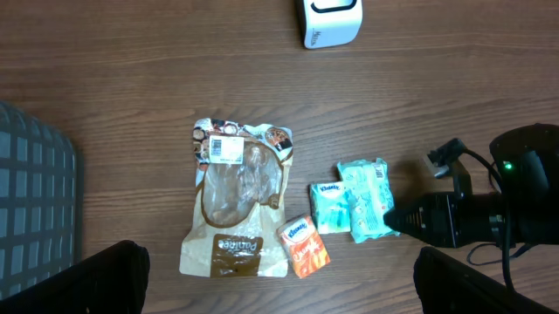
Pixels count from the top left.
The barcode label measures 5 cm across.
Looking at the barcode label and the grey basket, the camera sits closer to the grey basket.
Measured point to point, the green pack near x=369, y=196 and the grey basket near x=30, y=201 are 41 cm apart.
